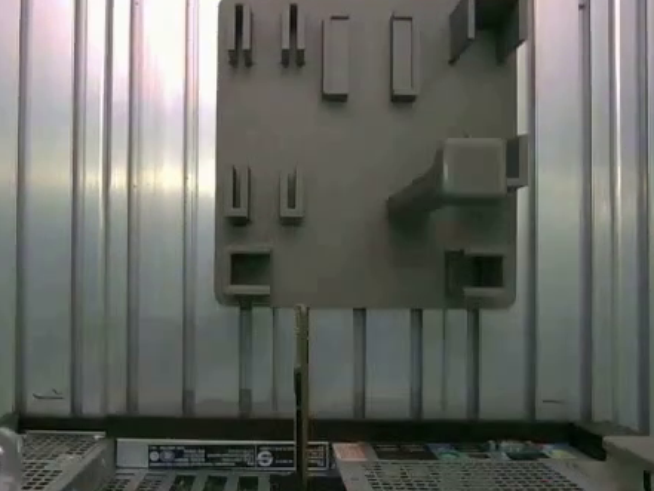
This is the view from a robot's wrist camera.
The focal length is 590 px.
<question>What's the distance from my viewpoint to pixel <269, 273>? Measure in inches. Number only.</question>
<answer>15.3</answer>
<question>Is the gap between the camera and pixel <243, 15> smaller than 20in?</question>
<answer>yes</answer>
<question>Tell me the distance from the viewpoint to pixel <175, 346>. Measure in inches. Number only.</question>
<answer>15.8</answer>
